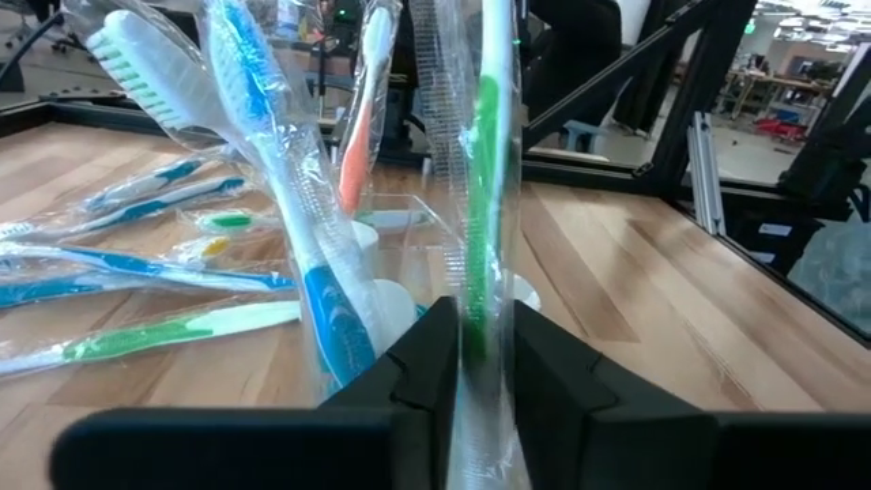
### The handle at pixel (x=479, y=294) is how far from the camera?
0.095 m

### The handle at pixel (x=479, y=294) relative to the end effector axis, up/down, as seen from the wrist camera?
0.014 m up

